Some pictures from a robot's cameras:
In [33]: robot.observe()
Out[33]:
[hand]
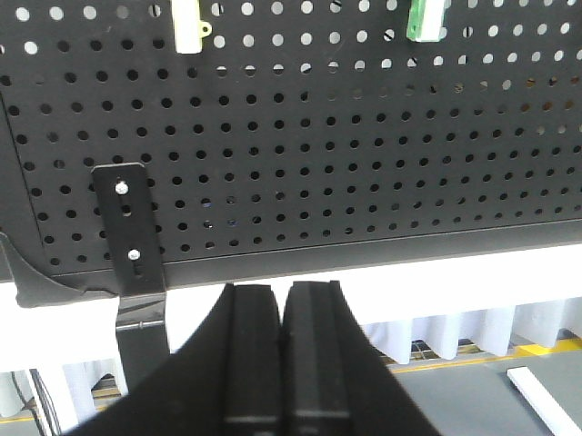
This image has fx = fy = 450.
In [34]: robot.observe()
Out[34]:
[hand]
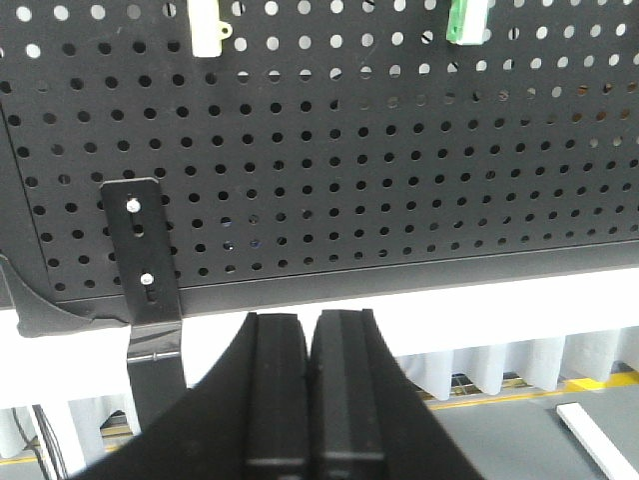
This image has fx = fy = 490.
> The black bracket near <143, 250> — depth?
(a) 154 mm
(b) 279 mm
b
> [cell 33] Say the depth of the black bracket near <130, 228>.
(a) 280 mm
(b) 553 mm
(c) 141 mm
a
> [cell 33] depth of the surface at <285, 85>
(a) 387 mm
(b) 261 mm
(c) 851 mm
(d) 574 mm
b
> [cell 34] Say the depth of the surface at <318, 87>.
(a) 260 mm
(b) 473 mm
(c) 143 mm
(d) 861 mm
a
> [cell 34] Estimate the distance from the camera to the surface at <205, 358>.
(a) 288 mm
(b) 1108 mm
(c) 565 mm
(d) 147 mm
a
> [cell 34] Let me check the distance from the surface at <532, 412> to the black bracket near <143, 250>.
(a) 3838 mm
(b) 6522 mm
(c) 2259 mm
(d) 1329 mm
d
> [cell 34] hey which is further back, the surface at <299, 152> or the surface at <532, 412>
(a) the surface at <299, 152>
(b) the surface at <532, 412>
b
